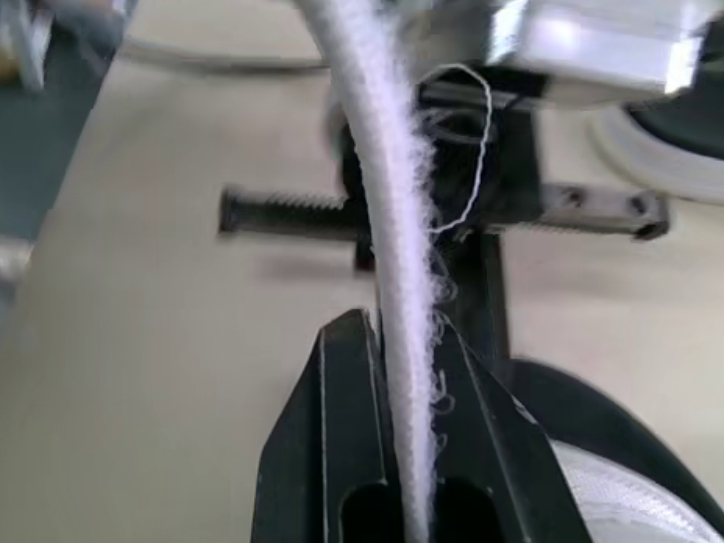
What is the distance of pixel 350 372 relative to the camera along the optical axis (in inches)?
2.95

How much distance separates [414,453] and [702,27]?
0.308 feet

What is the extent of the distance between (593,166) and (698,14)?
0.17m

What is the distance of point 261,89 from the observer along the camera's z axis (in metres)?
0.28

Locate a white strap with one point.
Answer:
(378,173)

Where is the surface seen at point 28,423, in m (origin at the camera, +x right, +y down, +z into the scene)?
(-0.097, 0.044, 0.169)

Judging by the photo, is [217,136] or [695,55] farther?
[217,136]

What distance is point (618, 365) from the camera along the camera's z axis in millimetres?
206

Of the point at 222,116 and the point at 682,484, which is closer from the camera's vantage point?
the point at 682,484

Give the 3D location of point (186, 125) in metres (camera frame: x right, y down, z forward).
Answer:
(-0.077, -0.063, 0.263)

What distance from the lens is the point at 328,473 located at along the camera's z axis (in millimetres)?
62

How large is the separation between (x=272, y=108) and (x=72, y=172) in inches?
3.58

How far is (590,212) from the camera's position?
167 mm

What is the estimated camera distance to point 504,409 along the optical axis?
0.07 meters

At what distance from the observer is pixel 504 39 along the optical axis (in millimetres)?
104

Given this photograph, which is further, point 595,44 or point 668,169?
point 668,169

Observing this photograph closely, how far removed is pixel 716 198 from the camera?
266 mm

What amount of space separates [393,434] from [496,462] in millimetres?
11
